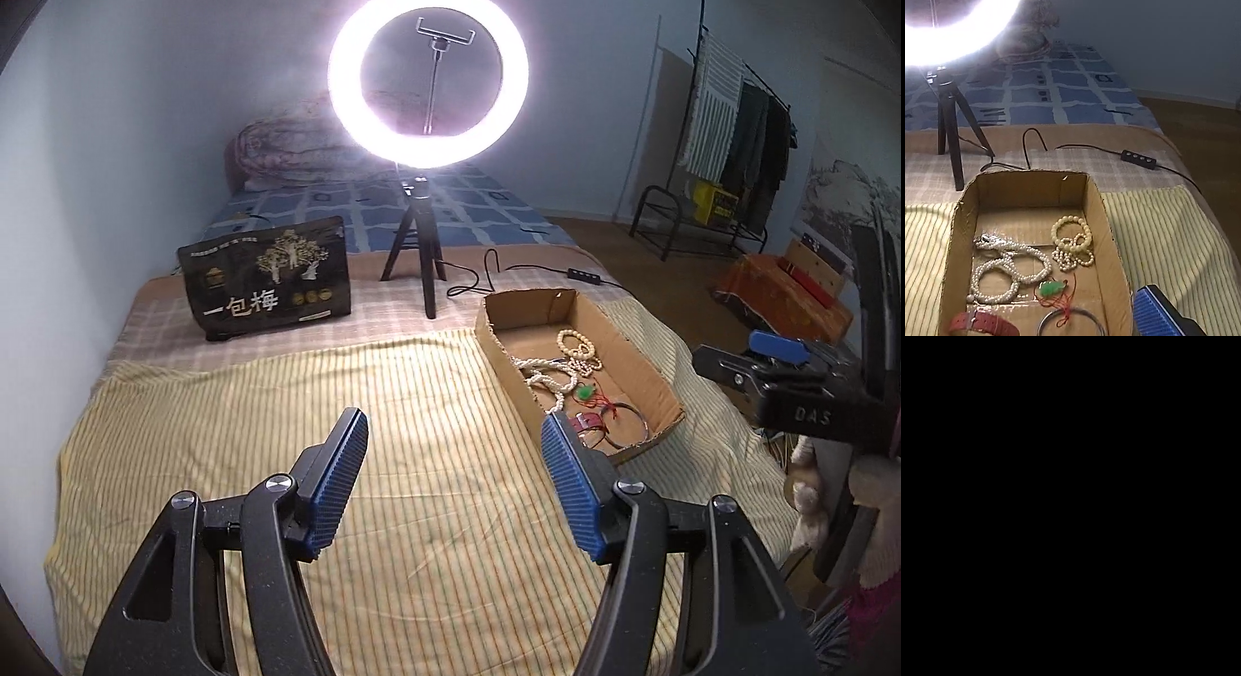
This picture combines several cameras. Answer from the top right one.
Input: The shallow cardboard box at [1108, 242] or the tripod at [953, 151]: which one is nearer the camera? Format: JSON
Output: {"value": "shallow cardboard box"}
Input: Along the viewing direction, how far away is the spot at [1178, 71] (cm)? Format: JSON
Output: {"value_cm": 179.5}
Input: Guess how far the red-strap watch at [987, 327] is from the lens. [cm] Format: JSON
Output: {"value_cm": 21.7}
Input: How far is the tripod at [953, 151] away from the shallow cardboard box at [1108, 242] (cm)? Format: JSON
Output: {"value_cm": 29.5}
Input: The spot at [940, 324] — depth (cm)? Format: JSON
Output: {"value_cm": 21.1}
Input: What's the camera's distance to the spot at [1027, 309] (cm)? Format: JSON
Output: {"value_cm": 29.5}
